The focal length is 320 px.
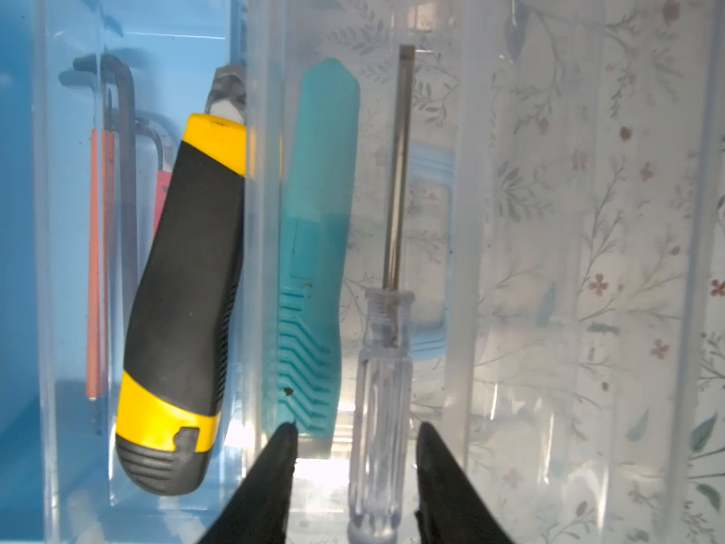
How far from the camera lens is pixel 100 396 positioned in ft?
0.685

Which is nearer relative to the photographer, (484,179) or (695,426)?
(484,179)

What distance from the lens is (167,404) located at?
0.402 feet

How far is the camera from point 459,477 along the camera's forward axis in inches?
2.84

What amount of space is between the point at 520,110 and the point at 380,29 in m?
0.104

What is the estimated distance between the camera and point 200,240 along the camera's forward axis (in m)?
0.121

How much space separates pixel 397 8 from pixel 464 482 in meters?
0.239

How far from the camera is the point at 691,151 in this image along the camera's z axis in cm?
21.3

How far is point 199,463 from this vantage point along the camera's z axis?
0.426ft

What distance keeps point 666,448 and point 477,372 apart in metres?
0.146

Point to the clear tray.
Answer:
(531, 279)

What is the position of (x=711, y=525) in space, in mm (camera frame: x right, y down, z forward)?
(251, 170, 238)

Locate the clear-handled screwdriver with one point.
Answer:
(382, 376)

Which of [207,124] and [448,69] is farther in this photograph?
[448,69]

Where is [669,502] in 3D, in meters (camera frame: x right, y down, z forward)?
(0.220, 0.154, 0.235)

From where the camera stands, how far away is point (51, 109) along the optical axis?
0.634ft

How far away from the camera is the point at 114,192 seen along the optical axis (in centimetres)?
19.9

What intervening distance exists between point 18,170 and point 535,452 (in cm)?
37.4

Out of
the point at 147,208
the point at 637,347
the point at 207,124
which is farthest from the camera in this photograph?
the point at 637,347
